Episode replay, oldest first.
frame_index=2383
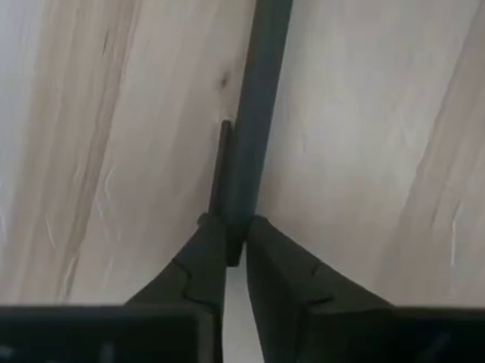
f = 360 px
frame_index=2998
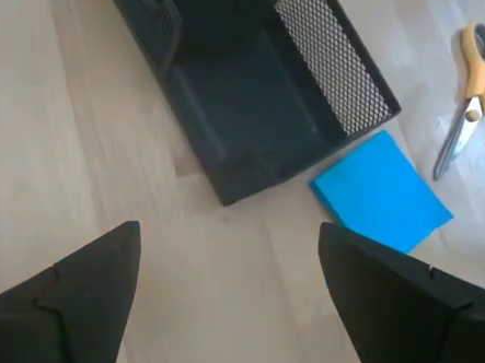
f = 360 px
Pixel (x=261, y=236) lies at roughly 21.2 cm from the camera.
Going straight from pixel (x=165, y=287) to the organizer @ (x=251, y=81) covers 13.9 cm.
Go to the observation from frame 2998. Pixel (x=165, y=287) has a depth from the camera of 18.0 cm.
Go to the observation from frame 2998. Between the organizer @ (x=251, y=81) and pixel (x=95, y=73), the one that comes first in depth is pixel (x=95, y=73).
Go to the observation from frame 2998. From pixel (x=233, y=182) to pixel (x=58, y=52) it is 12.1 cm.
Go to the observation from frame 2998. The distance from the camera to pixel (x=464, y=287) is 6.9 cm.
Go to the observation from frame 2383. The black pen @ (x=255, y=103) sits 10.2 cm from the camera.
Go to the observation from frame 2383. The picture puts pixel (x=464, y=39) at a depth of 10.9 cm.
